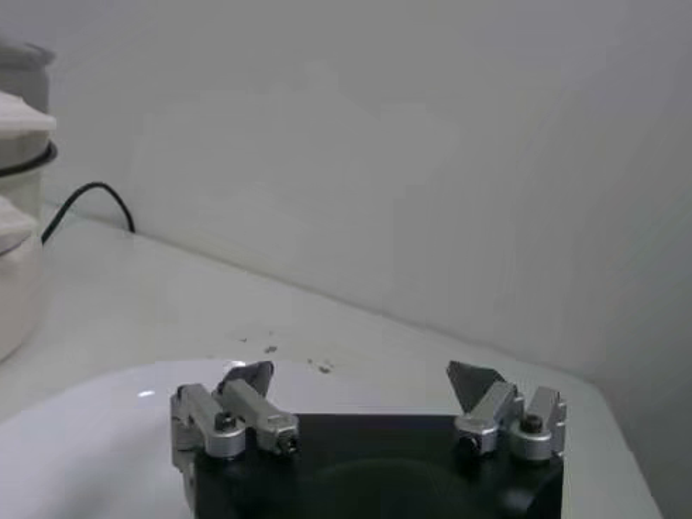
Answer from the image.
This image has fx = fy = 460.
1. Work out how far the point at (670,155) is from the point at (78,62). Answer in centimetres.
~68.9 cm.
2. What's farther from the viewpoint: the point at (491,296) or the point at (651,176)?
The point at (491,296).
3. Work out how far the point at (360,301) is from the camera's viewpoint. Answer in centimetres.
~57.2 cm.
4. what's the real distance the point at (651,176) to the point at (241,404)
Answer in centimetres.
~45.9 cm.
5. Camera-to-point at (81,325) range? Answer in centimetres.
~40.7 cm.
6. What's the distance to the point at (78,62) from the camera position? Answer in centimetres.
~58.8 cm.
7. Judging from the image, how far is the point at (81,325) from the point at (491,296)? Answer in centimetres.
~42.0 cm.
